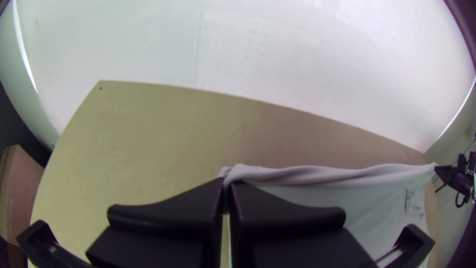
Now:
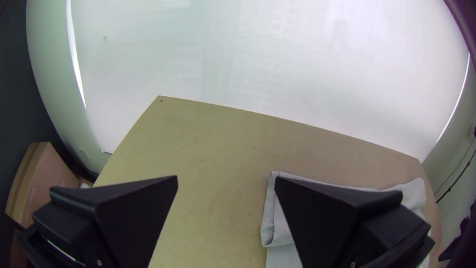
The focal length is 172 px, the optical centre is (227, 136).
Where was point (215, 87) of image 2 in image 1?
[171, 59]
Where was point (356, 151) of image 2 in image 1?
[371, 152]
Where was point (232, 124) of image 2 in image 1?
[193, 119]
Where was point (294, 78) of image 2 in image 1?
[295, 43]
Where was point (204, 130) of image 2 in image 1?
[147, 133]
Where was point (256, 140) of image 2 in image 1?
[230, 148]
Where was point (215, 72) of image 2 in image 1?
[169, 37]
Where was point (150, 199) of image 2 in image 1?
on the gripper
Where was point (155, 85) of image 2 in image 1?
[97, 66]
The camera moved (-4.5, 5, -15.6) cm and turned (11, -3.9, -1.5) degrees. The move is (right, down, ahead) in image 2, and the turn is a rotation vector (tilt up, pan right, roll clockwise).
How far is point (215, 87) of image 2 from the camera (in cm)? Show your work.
In image 1: (171, 59)
Lens distortion: too large to triangulate
Depth ≈ 45.8 cm
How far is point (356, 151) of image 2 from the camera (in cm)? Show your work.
In image 1: (371, 152)
Lens distortion: too large to triangulate
Depth ≈ 40.0 cm
